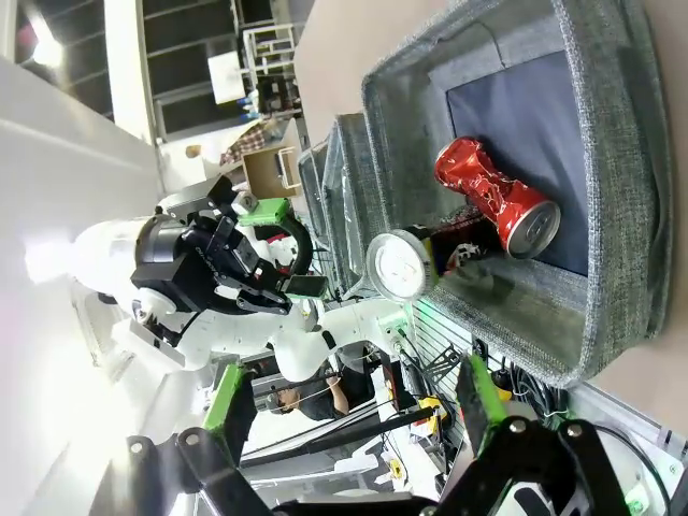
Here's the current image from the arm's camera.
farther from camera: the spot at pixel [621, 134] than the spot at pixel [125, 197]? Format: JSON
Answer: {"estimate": false}
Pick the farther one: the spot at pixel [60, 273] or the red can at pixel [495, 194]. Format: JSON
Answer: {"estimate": "spot at pixel [60, 273]"}
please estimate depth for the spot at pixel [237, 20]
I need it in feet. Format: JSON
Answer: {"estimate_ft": 14.4}
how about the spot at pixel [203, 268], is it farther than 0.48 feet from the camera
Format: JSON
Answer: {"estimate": true}
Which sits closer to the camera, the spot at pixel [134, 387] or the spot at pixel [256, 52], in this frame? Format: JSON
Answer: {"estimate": "spot at pixel [134, 387]"}
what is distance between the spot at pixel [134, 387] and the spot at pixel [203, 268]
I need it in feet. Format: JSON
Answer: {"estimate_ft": 10.7}
